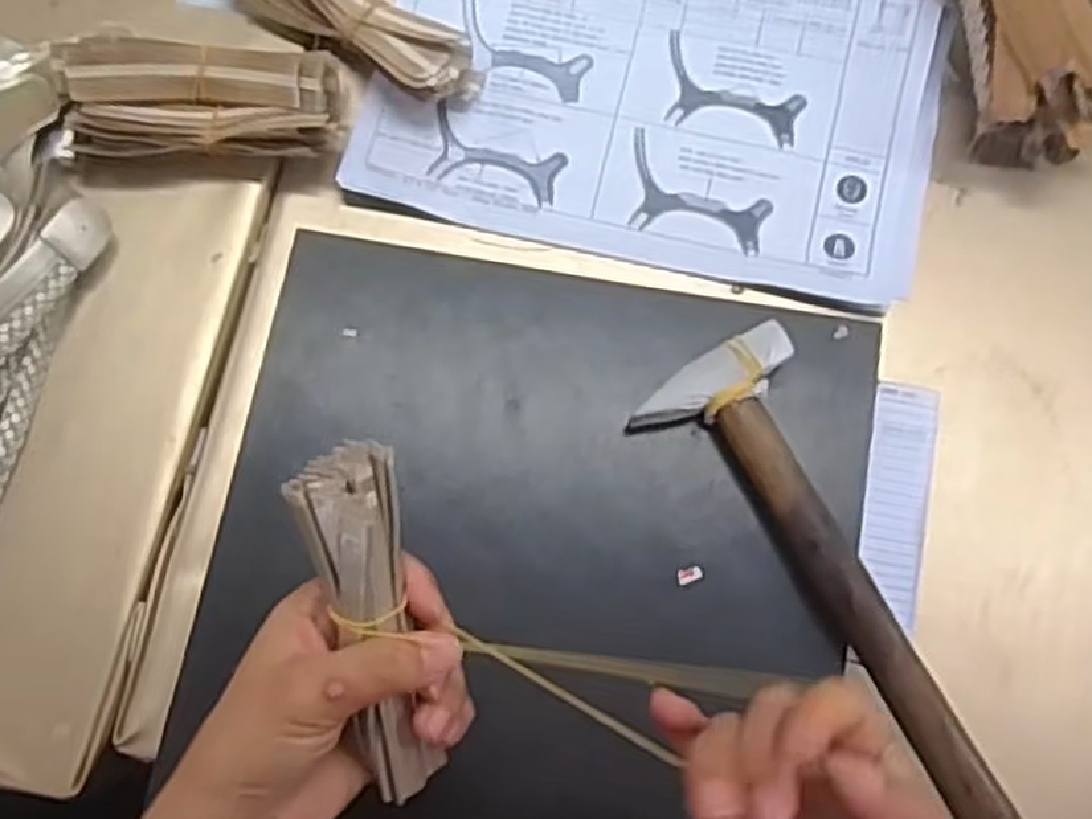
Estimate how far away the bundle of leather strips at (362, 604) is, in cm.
34.5
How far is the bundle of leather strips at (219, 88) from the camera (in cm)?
51.9
